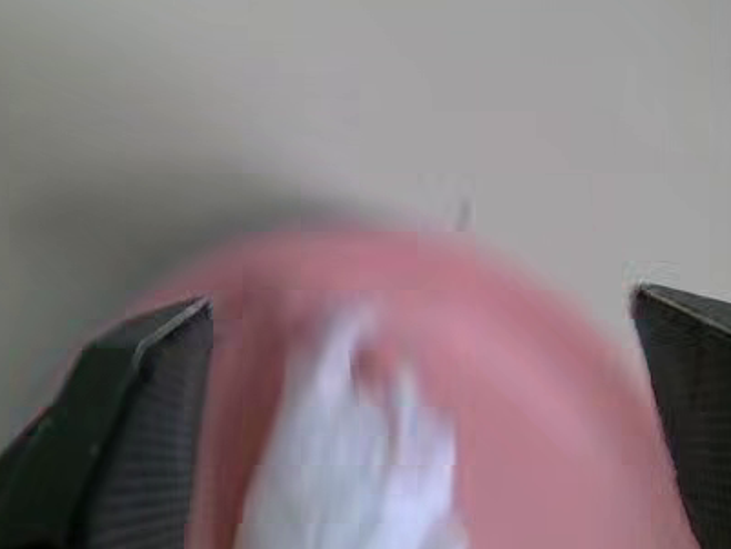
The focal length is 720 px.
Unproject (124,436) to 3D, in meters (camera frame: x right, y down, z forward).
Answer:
(-0.022, 0.015, 0.065)

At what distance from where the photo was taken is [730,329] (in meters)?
0.078

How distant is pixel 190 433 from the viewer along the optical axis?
89mm

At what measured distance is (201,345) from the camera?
94mm

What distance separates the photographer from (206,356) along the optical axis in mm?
98

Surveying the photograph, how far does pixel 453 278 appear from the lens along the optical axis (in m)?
0.206

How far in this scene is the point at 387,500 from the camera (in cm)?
15.6

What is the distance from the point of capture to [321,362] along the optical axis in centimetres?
16.2

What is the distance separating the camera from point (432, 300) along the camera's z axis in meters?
0.198

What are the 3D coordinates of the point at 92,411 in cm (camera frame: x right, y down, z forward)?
(-2.5, 1.2, 6.5)

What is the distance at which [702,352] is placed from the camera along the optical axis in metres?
0.083
